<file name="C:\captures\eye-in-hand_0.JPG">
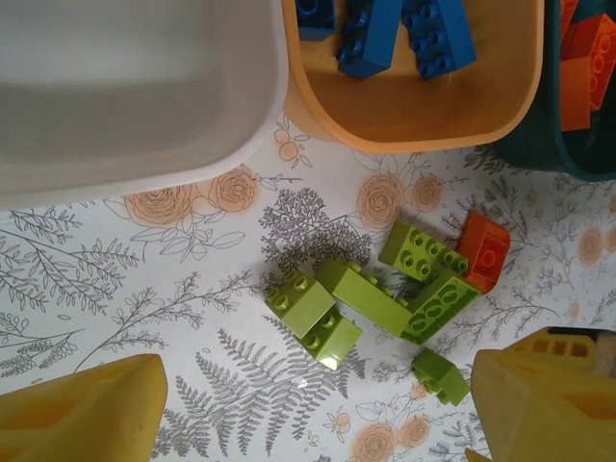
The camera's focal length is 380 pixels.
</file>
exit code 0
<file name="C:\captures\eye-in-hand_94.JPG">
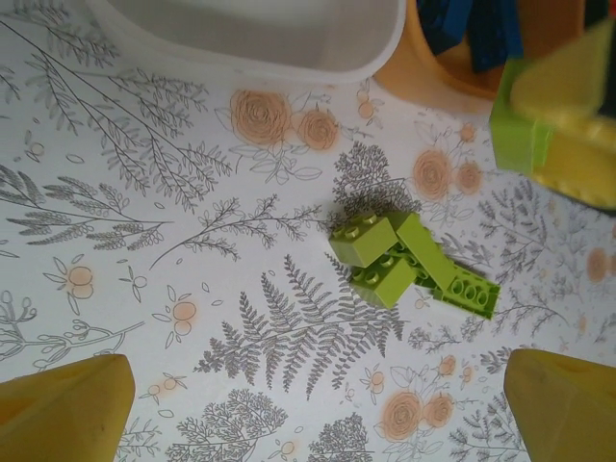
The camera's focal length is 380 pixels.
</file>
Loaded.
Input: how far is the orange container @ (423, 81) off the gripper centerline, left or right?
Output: right: 2.6 inches
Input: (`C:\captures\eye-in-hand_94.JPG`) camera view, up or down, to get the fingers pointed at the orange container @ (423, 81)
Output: up
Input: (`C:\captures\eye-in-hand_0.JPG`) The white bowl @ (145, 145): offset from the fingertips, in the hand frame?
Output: left: 3.6 inches, up: 1.0 inches, forward: 5.2 inches
